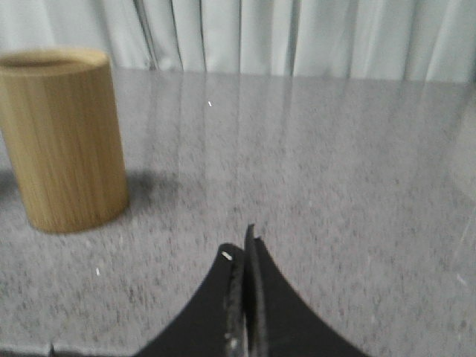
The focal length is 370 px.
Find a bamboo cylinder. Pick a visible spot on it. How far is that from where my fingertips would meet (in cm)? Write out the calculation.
Where the fingertips would meet: pixel (245, 270), depth ~ 11.7 cm
Bamboo cylinder: pixel (64, 137), depth ~ 25.1 cm
Ahead = object depth - fingertip depth = 25.1 - 11.7 = 13.4 cm
Right of the fingertips ~ -11.9 cm
Down from the fingertips ~ -5.4 cm
Straight-line distance = sqrt(ahead**2 + right**2 + down**2) = sqrt(13.4**2 + (-11.9)**2 + (-5.4)**2) = 18.7 cm
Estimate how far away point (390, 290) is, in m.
0.243
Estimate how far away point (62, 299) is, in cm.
23.2
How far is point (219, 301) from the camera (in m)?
0.079
